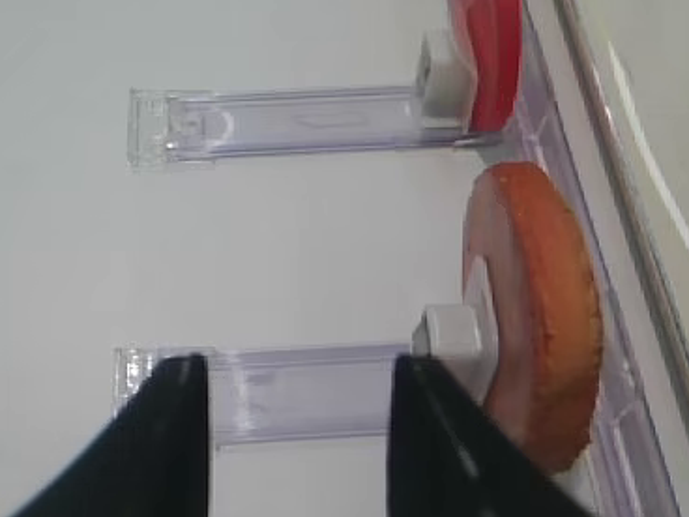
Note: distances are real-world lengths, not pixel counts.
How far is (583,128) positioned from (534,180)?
142mm

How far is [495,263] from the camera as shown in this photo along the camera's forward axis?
11.41 inches

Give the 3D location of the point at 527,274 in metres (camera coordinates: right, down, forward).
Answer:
(0.051, 0.004, 0.261)

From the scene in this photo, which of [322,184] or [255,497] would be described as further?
[322,184]

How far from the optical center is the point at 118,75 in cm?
41.5

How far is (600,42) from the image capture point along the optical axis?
0.436m

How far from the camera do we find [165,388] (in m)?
0.106

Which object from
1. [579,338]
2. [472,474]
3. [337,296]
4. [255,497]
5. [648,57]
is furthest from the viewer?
[648,57]

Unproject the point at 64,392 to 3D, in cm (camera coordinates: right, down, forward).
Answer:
(-10.1, 4.8, 33.3)

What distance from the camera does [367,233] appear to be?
0.375 metres

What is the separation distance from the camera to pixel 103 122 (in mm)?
400

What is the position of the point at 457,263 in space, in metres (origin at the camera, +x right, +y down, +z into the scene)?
(0.045, 0.002, 0.371)

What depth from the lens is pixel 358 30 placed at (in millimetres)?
435

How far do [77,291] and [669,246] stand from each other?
0.236m

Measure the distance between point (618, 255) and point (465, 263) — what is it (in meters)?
0.081

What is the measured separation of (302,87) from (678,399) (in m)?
0.202

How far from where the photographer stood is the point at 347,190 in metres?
0.385

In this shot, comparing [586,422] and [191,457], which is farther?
[586,422]

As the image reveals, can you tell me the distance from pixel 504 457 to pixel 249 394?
250 millimetres

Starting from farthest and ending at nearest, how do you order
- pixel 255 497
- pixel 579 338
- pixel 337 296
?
pixel 337 296, pixel 255 497, pixel 579 338

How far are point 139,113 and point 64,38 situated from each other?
0.062 m

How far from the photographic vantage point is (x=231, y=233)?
37.2 centimetres

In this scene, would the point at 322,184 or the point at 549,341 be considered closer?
the point at 549,341
